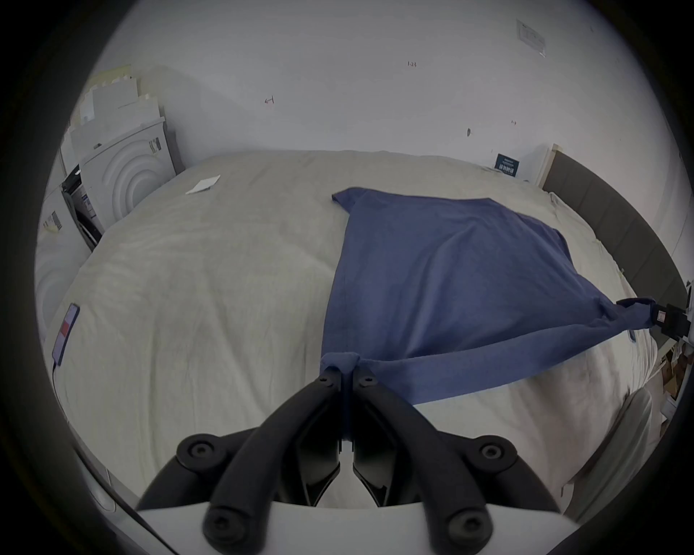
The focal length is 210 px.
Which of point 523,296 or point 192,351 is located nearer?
point 192,351

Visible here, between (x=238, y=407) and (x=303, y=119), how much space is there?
1.059 m

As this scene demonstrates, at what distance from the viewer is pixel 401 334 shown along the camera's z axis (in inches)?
8.59

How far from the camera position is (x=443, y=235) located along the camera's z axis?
0.337 m

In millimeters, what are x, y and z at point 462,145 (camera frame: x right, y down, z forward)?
(584, -678, 793)

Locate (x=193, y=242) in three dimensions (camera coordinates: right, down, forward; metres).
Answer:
(-0.295, -0.067, 0.316)

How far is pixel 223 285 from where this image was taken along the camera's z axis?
0.259m

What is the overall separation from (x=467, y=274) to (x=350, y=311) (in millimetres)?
190

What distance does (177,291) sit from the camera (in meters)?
0.245

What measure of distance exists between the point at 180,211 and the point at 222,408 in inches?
19.59

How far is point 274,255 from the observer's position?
302mm

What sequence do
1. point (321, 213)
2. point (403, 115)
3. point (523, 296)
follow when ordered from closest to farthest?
point (523, 296) → point (321, 213) → point (403, 115)

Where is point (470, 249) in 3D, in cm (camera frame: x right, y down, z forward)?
(21.5, -5.0, 31.7)

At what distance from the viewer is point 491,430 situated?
0.143m

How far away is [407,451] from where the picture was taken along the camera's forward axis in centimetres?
4.5

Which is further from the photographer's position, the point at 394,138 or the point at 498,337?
the point at 394,138

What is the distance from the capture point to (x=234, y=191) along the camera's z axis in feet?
1.524

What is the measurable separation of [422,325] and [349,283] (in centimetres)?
10.5

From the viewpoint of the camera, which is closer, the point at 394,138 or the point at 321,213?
the point at 321,213

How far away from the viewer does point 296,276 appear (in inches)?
10.89

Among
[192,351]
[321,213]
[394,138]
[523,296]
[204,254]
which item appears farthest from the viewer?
[394,138]

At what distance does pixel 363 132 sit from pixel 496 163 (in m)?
0.753

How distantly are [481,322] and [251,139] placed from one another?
1.164 meters
